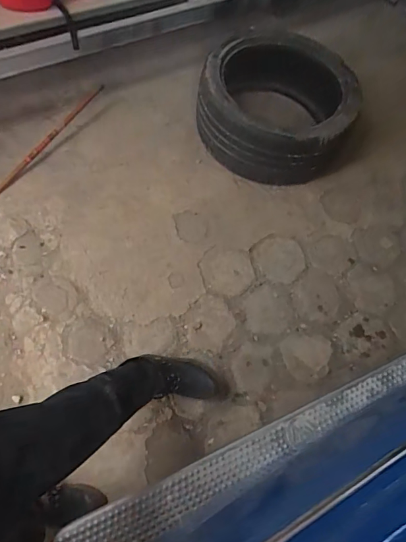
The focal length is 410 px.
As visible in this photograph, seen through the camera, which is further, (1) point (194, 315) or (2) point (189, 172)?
(2) point (189, 172)

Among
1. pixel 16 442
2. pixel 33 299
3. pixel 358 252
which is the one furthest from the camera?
pixel 358 252

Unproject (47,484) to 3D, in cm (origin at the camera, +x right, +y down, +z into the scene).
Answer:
(-22.9, 31.5, 60.5)

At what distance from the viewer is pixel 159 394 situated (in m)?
1.158

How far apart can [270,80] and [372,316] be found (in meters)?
0.985

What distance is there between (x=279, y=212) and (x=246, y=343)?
0.507 meters

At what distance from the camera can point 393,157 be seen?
1700mm

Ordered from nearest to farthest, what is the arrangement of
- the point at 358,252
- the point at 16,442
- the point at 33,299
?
the point at 16,442 → the point at 33,299 → the point at 358,252

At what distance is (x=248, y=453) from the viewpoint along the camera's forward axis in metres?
1.020

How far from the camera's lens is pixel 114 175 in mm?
1544

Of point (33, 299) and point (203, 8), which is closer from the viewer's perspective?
point (33, 299)

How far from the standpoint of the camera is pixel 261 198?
1.549m

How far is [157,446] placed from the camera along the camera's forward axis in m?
1.205

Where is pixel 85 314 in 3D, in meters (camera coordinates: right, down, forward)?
(-0.378, 0.139, 1.320)

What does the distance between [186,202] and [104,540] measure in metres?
1.048

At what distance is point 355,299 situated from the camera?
142.3cm

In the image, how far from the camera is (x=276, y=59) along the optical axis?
1561 millimetres

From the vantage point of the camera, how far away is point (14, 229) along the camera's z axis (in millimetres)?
1436

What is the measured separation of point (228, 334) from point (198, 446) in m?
0.346

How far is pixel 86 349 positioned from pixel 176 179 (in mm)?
696

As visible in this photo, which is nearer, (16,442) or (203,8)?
(16,442)

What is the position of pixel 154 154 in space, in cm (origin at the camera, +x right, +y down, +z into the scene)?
(-20.0, -48.0, 169.7)

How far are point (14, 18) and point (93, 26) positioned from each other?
24.6cm
